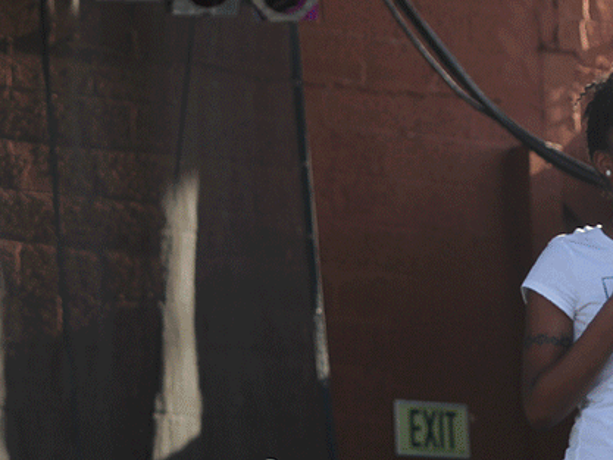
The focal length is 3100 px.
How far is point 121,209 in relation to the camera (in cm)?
986

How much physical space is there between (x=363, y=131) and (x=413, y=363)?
87 cm

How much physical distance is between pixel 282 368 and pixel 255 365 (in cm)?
12

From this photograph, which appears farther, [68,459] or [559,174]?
[559,174]

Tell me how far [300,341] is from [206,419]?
55cm

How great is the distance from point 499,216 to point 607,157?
21.2 feet

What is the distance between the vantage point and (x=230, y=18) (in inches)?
408

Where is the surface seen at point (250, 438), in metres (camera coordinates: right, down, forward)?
(-0.18, 0.67, 9.93)

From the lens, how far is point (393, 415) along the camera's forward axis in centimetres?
1112

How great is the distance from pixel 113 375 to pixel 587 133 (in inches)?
177

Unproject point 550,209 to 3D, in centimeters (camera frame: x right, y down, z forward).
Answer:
(91, -8, 1156)

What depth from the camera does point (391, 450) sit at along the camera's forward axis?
11.1 m

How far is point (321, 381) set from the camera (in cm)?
1026

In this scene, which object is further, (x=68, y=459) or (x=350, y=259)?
(x=350, y=259)

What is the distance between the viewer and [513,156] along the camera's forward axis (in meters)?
11.7

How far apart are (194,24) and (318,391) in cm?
128

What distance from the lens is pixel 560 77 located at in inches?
472

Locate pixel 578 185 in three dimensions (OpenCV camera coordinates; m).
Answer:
(1.01, -0.16, 11.55)

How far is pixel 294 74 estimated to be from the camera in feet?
34.5

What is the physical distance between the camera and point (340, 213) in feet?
36.5

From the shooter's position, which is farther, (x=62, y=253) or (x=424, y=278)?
(x=424, y=278)
